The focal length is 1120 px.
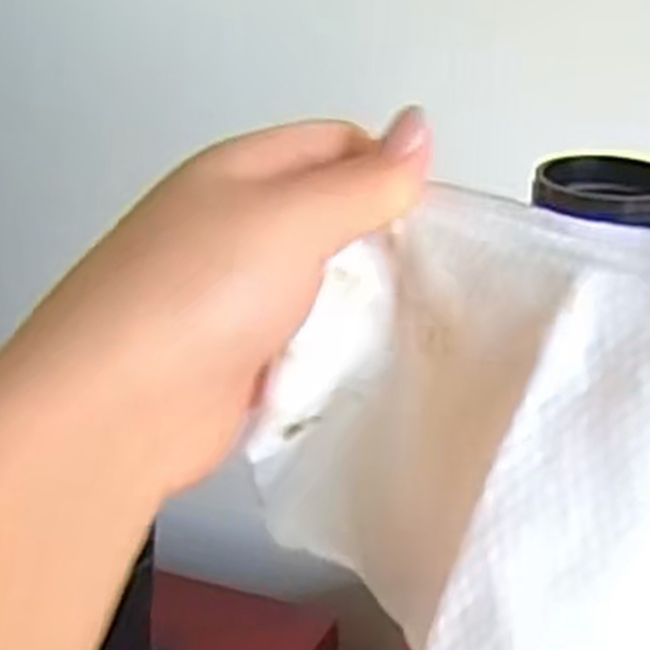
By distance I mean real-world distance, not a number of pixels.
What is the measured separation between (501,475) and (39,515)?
0.102 metres

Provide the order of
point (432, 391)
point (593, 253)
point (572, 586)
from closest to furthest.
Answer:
point (572, 586), point (593, 253), point (432, 391)

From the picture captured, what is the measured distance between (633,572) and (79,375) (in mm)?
126

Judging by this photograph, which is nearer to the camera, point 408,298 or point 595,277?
point 595,277

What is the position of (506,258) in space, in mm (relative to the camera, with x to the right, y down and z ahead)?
(45, -16, 274)

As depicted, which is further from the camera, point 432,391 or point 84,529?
point 432,391

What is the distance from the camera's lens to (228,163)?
0.932 ft

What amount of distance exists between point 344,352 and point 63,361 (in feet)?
0.299

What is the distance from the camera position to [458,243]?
283 mm

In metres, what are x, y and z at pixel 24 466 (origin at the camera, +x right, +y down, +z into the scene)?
(-0.062, 0.030, 0.236)

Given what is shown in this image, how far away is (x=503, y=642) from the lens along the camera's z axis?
244 millimetres

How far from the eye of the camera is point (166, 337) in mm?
245

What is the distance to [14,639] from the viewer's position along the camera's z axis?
24.3 cm

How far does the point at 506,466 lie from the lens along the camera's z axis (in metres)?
0.255

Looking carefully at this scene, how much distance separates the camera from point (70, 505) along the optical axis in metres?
0.243

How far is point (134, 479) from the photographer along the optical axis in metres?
0.253

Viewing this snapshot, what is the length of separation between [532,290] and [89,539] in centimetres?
11.7

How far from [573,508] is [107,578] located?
0.354ft

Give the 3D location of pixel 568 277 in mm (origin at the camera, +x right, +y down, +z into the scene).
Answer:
(58, -11, 263)

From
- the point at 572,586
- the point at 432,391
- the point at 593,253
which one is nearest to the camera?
the point at 572,586

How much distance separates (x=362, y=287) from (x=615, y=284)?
2.95 inches

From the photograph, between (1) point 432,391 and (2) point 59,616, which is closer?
(2) point 59,616

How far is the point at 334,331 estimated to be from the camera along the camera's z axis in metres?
0.304
